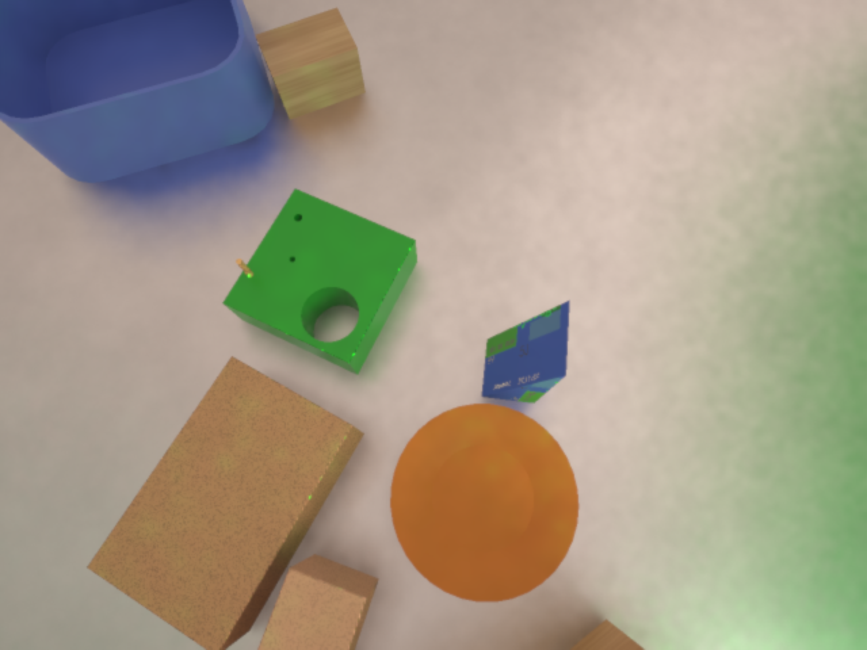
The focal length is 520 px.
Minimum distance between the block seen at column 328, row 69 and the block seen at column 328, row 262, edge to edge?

Around 10.8 cm.

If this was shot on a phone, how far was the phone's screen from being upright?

Around 73 degrees.

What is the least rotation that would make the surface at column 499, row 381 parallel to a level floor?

Around 69 degrees.

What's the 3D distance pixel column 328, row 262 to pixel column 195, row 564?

Around 23.4 cm.

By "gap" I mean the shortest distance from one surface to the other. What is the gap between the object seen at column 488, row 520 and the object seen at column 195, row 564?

Around 3.6 cm.

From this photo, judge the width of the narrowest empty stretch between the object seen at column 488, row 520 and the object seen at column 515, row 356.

Around 0.8 cm.

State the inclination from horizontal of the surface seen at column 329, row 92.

Around 90 degrees.

